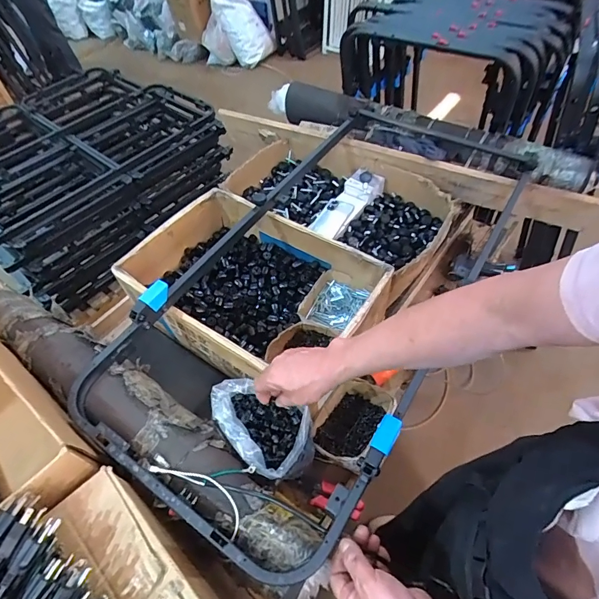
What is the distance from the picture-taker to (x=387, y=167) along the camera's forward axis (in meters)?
1.11

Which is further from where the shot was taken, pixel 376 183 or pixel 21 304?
pixel 376 183

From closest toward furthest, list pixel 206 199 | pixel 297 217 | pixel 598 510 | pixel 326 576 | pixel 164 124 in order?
pixel 598 510 → pixel 326 576 → pixel 206 199 → pixel 297 217 → pixel 164 124

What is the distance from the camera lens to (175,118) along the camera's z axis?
217.0 cm

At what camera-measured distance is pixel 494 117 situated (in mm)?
1003

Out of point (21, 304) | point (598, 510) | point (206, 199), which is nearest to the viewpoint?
point (598, 510)

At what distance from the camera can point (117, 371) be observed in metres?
0.72

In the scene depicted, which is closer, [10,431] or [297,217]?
[10,431]

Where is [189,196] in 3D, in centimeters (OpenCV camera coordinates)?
(-59.1, -55.3, 216.5)

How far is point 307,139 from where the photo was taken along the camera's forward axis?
47.75 inches

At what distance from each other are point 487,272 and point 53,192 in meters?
2.13

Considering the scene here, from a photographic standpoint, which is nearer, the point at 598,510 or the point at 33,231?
the point at 598,510

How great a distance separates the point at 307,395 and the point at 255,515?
180 mm

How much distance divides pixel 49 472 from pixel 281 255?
657 millimetres

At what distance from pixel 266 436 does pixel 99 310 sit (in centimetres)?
139.9

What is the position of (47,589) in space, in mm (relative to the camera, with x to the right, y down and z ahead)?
(-278, 320, 445)

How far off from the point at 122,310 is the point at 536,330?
0.94m

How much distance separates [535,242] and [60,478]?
1.32 meters

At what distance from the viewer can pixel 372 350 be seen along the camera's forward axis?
1.739ft

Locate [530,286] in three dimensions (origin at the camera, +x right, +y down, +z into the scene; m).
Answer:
(0.240, -0.013, 0.419)

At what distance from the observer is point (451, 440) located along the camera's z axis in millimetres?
1393

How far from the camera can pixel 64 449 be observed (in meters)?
0.54

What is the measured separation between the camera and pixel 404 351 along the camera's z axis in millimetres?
510
